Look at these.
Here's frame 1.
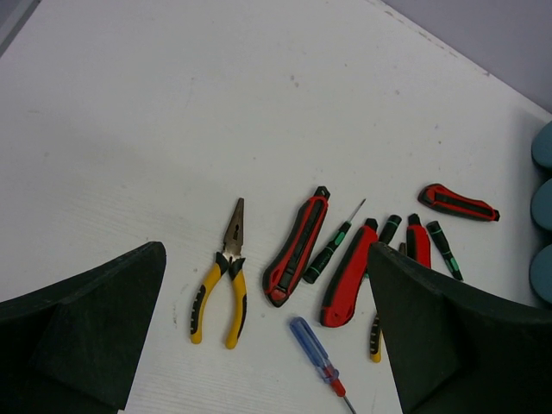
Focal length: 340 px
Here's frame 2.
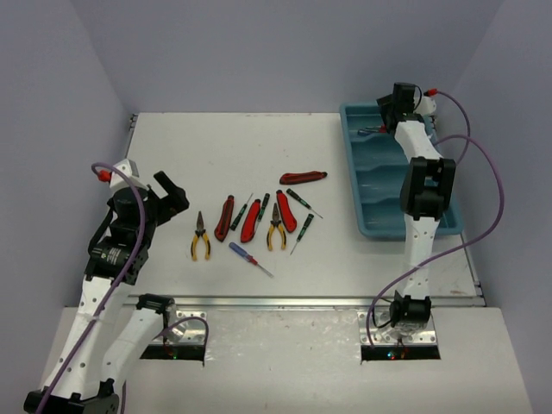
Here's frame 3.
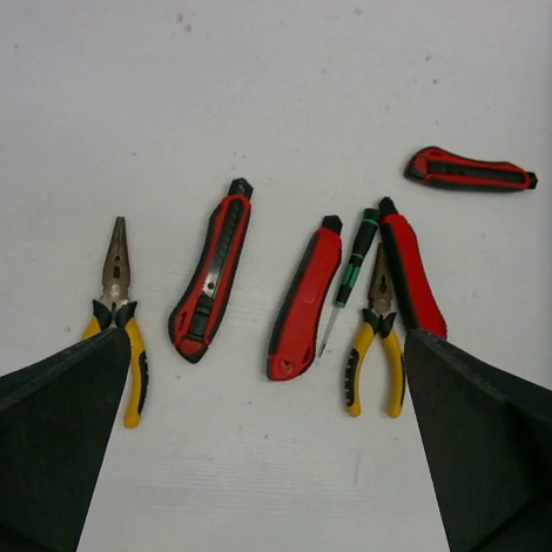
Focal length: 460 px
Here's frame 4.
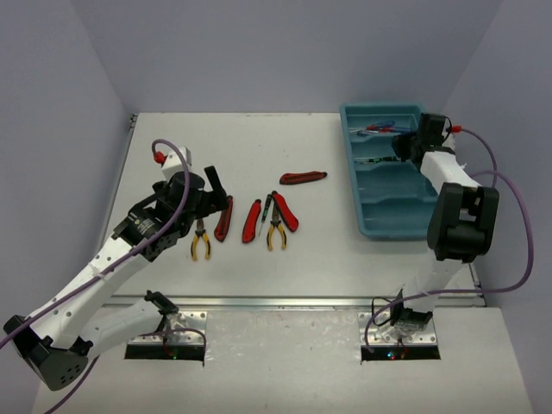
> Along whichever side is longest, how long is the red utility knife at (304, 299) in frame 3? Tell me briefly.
Best guess, 6.0 in.
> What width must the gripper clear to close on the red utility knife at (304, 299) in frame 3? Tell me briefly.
roughly 1.3 in
